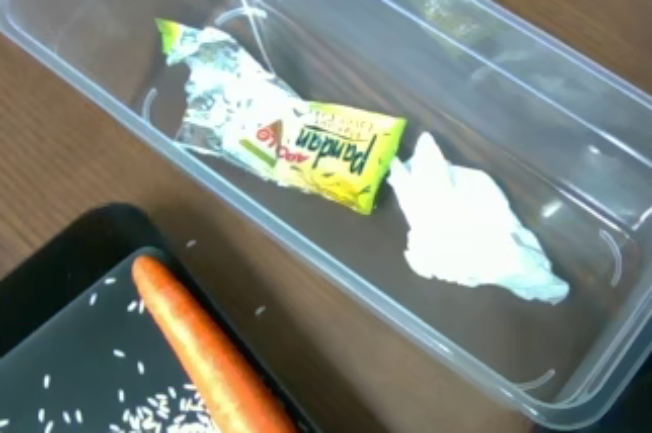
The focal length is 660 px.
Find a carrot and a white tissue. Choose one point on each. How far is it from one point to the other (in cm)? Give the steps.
Carrot: at (248, 411), depth ≈ 30.7 cm
White tissue: at (472, 247), depth ≈ 31.2 cm
Offset in the image plane ≈ 13.0 cm
Depth offset = 31.2 − 30.7 = 0.5 cm
Distance = √(offset in the image plane² + depth offset²) = √(13.0² + 0.5²) = 13.0 cm
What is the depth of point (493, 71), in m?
0.352
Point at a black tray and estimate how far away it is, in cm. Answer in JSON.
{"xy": [49, 320], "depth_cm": 34.7}
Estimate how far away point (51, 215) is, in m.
0.369
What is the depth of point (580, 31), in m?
0.376
